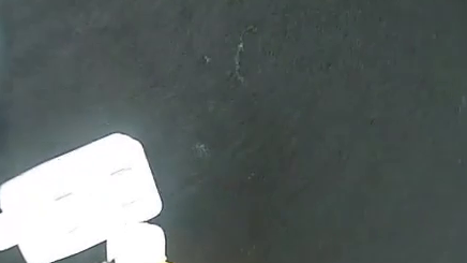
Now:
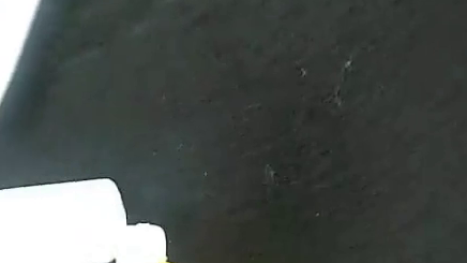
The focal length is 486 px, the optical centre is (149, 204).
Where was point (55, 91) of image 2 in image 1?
[9, 113]
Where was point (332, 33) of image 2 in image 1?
[221, 29]
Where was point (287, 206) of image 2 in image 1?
[220, 175]
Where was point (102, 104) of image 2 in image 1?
[50, 116]
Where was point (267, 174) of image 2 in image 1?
[197, 151]
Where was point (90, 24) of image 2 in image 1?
[27, 54]
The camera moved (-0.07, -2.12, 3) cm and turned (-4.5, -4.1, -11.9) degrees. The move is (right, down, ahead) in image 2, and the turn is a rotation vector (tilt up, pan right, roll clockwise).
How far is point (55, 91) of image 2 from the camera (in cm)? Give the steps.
Same point in image 1: (9, 113)
Lens distortion: small
With the camera's turn undone = (9, 113) rotated by (4.5, 4.1, 11.9) degrees = (69, 51)
Parallax in y = 51 - 91 = -40 px
Pixels from centre = 51 - 204 = -153 px
Depth = (focal length × move down - pixels from centre × move ahead) / parallax = (486 × (-2.12) - (-153) × 3) / (-40) = (-1030.32 - (-459)) / (-40) = -571.32 / (-40) = 14.3 cm
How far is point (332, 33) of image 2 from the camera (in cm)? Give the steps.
Same point in image 1: (221, 29)
Lens distortion: small
With the camera's turn undone = (221, 29) rotated by (4.5, 4.1, 11.9) degrees = (300, 5)
Parallax in x = 300 - 332 = -32 px
Pixels from centre = 300 - 149 = 151 px
Depth = (focal length × move right - pixels from centre × move ahead) / parallax = (486 × (-0.07) - 151 × 3) / (-32) = (-34.02 - 453) / (-32) = -487.02 / (-32) = 15.2 cm
